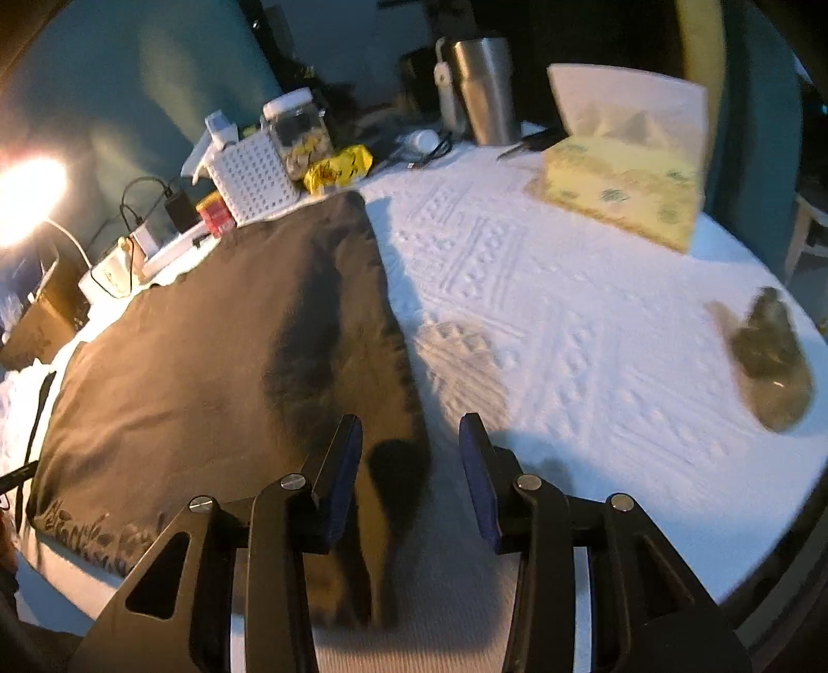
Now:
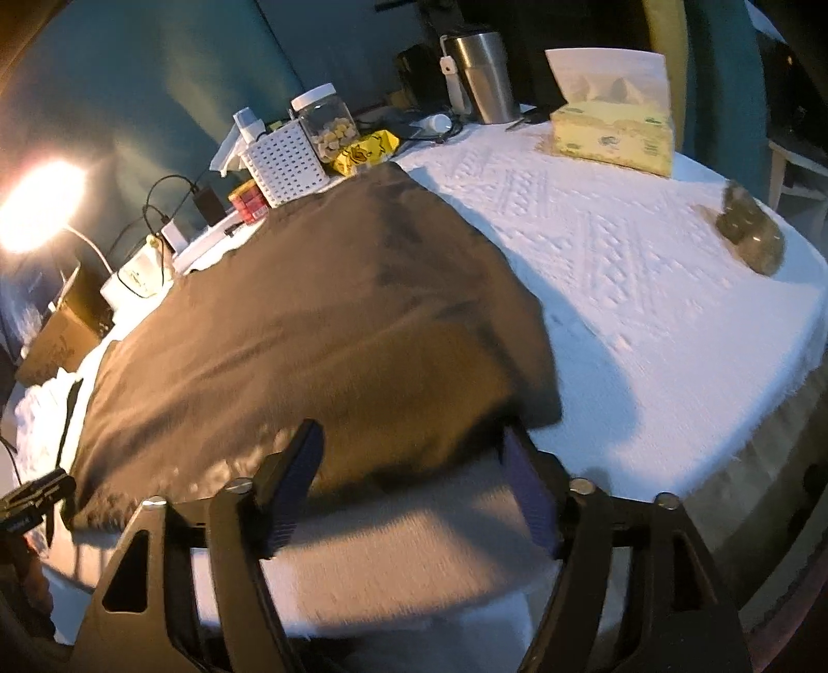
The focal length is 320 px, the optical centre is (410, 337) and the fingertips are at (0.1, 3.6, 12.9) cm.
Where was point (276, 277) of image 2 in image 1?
[214, 320]
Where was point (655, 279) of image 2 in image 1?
[616, 440]
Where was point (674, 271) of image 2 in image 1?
[651, 427]
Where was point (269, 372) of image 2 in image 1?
[193, 437]
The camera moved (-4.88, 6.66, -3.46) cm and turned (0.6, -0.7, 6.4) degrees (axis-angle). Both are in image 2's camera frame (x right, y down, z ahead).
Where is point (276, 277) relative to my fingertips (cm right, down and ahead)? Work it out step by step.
Same point in image 1: (214, 320)
Lens distortion: too large to triangulate
Depth ≈ 26.6 cm
Right of the camera ≈ -12.1 cm
Down from the camera ≈ -5.5 cm
Offset = (right, down, depth) − fingertips = (-12.1, -5.5, 26.6) − (0.1, 3.6, 12.9) = (-12.2, -9.1, 13.7) cm
Would the fingertips close on that exact spot? no
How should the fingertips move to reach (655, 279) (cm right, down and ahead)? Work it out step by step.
Same point in image 1: (616, 440)
Lens distortion: too large to triangulate
Depth ≈ 14.0 cm
Right of the camera ≈ 13.9 cm
Down from the camera ≈ -3.3 cm
Offset = (right, down, depth) − fingertips = (13.9, -3.3, 14.0) − (0.1, 3.6, 12.9) = (13.8, -6.9, 1.1) cm
Would the fingertips close on that exact spot? no
